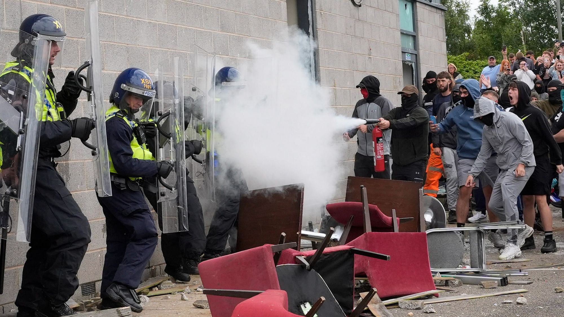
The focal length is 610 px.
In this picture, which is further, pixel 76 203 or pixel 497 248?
pixel 497 248

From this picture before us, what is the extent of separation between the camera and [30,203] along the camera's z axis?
3.87 meters

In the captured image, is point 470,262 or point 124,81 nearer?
point 124,81

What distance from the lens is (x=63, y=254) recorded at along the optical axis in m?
4.06

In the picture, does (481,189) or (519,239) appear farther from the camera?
(481,189)

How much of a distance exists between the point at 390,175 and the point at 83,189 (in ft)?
16.4

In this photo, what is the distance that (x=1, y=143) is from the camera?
3809 mm

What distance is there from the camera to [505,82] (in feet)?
44.4

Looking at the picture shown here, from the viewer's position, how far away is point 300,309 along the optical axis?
342 cm

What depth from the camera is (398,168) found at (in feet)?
26.2

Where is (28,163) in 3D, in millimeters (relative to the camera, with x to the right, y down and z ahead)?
(-1603, 29, 3875)

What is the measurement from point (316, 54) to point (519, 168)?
3450 millimetres

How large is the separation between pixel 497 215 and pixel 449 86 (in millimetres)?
2896

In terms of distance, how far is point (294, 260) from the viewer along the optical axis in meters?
3.65

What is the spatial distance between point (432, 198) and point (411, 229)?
1.60 ft

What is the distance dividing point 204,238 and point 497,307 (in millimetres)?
2698

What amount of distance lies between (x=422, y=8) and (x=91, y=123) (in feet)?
31.1

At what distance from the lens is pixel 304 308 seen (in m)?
3.43

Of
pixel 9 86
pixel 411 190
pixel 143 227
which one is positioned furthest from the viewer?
pixel 411 190

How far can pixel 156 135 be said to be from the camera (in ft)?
17.0

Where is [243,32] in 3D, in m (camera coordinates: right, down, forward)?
(-0.48, -1.56, 7.61)

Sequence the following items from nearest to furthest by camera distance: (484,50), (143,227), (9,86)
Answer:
1. (9,86)
2. (143,227)
3. (484,50)

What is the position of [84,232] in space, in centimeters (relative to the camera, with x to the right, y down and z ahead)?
(-134, 50, 416)
